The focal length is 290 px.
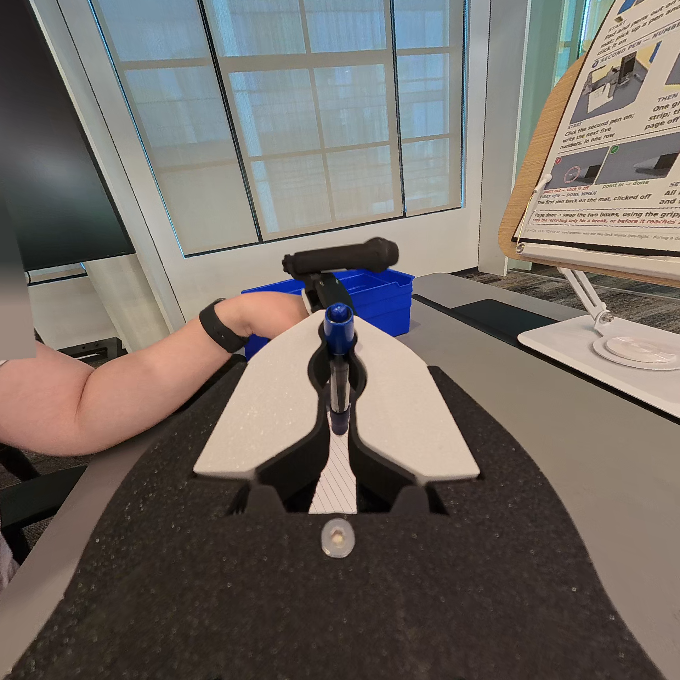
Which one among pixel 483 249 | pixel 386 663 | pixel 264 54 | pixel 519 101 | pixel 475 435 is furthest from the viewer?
pixel 483 249

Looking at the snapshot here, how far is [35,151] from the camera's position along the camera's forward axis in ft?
3.799

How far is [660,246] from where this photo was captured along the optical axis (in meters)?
0.249

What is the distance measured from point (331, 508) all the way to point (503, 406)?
213mm

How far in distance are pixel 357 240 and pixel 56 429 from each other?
296.1 centimetres

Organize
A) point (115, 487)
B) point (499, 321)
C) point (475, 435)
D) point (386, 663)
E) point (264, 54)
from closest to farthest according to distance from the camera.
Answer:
point (386, 663) → point (475, 435) → point (115, 487) → point (499, 321) → point (264, 54)

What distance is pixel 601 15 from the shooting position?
9.602 feet

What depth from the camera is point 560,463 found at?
9.59 inches

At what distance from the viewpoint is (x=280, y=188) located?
2.679 metres

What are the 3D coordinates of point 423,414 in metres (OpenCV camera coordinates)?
(0.023, 0.020, 0.077)

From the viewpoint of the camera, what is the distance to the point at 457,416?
7.7 cm

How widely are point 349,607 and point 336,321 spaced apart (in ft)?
0.238

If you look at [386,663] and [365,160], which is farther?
[365,160]

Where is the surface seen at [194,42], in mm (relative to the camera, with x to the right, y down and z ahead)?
(-1107, -2266, 2172)

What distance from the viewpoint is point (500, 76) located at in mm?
2658

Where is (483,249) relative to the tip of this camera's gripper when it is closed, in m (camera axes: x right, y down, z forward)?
(1.688, -1.059, 3.217)

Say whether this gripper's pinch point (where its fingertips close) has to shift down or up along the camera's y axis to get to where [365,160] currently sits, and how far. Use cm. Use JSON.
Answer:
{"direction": "up", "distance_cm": 175.9}

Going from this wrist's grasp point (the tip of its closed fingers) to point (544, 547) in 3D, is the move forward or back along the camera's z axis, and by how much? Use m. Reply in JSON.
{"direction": "back", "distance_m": 0.091}

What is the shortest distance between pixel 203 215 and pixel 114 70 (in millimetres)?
1051

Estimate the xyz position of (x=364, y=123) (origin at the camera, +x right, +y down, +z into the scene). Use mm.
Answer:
(237, -2054, 2706)

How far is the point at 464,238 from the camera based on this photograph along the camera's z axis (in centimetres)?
332.0

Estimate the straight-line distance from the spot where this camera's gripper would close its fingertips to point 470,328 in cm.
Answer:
42.1

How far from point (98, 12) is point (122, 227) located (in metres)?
1.975

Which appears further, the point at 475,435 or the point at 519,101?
the point at 519,101

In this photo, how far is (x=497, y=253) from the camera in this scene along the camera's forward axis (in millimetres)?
3173

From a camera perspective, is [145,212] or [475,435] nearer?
[475,435]

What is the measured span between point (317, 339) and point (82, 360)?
9.294 feet
